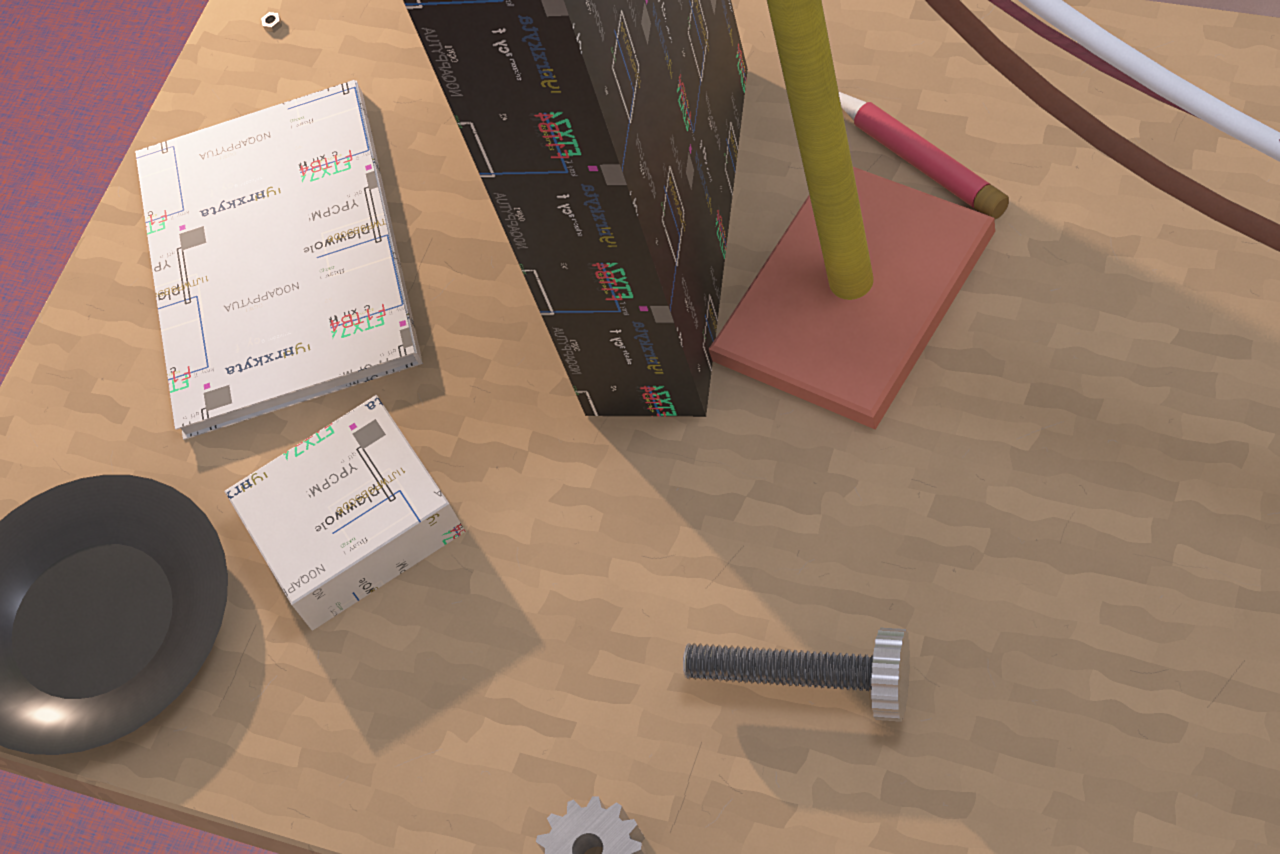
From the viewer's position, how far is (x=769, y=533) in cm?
95.2

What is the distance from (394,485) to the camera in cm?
96.9

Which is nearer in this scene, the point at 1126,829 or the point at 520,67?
the point at 520,67

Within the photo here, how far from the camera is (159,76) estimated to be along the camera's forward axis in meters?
2.224

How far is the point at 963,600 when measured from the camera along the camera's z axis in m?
0.917

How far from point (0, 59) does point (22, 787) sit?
850 mm

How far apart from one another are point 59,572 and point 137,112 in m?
1.280

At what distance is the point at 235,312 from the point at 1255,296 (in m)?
0.491

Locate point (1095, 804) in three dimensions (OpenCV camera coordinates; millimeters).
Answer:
(185, 153, 861)

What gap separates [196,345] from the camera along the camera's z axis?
1055mm

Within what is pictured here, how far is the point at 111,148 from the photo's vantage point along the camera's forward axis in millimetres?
2187

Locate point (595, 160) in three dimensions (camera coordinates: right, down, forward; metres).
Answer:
(-0.017, -0.103, 0.821)

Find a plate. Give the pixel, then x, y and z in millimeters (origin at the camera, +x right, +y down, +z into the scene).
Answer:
(103, 610), at (-252, 86, 997)

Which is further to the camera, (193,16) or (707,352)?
(193,16)

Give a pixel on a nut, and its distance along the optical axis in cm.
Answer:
[269,19], 116.8 cm

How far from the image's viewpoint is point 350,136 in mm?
1103

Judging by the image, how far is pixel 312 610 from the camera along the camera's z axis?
96.1cm

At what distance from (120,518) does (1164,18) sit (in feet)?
1.854
